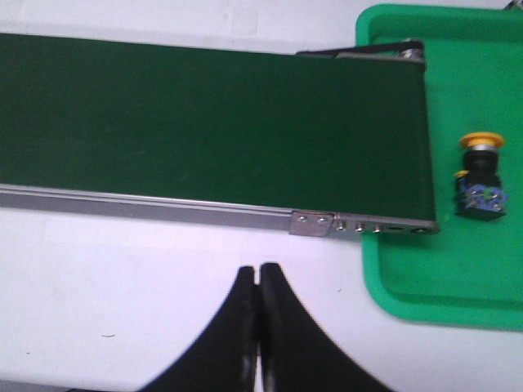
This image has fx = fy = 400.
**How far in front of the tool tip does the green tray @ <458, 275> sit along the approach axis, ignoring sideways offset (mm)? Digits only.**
210

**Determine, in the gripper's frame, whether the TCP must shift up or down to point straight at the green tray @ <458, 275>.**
down

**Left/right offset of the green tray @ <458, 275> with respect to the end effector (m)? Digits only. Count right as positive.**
0.171

